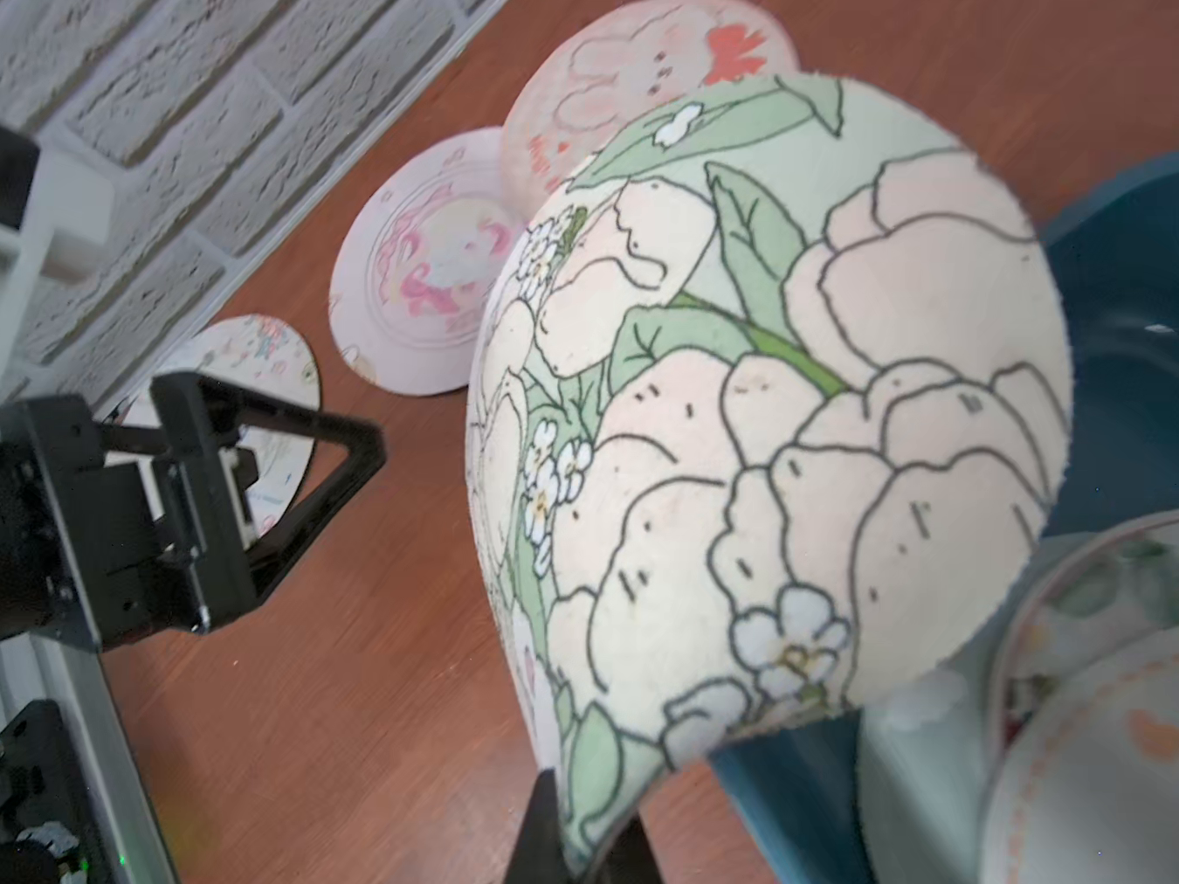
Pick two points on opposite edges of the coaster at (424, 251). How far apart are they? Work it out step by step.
Real span ~ 16.1 cm
Opposite edges: (378, 385), (469, 132)
Span in the image = sqrt((469 - 378)**2 + (385 - 132)**2) = 269 px
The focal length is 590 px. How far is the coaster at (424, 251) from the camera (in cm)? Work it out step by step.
Depth = focal length * real span / span in the image = 590 * 16.1 / 269 = 35.3 cm
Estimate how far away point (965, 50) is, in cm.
28.5
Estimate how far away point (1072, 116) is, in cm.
26.0
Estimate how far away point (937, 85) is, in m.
0.285
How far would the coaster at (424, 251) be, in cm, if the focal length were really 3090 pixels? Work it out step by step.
Depth = focal length * real span / span in the image = 3090 * 16.1 / 269 = 184.9 cm
